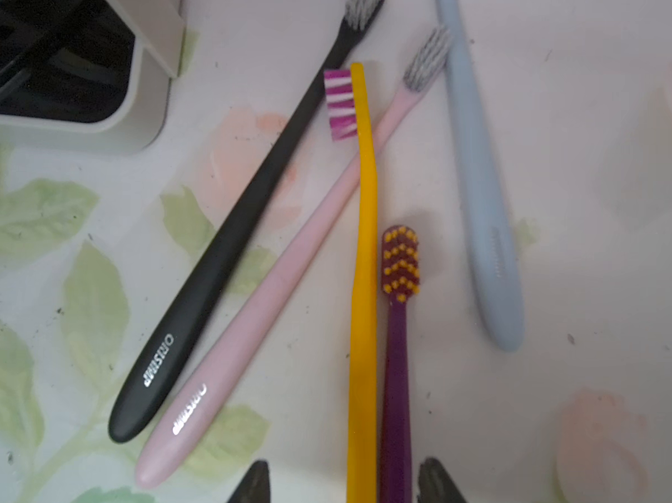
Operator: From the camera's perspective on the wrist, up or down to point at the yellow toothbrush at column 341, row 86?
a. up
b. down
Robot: a
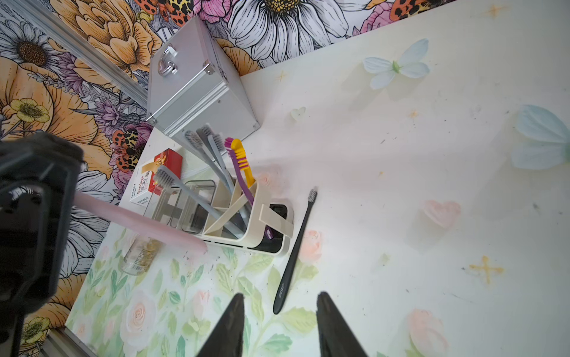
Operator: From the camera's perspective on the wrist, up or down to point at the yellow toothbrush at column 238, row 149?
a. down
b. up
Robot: b
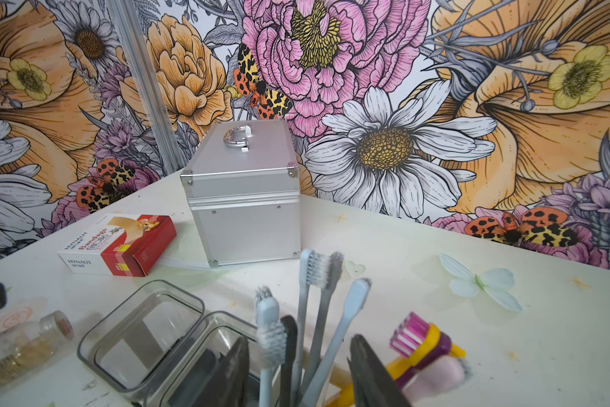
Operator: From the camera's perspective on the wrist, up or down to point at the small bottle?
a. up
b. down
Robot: b
